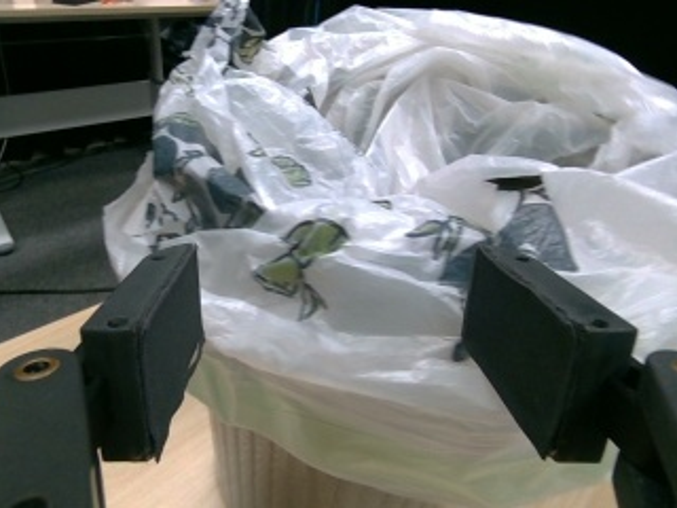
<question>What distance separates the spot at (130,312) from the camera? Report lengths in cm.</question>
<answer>About 6.8 centimetres</answer>
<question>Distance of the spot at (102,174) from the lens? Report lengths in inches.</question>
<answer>About 77.1 inches</answer>
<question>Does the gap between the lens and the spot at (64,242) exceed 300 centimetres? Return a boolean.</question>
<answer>False</answer>
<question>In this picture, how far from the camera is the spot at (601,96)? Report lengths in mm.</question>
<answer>About 216 millimetres</answer>
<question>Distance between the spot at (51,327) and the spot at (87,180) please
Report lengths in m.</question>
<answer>About 1.737 metres</answer>
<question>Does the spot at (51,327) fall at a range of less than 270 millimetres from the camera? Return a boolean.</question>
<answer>False</answer>
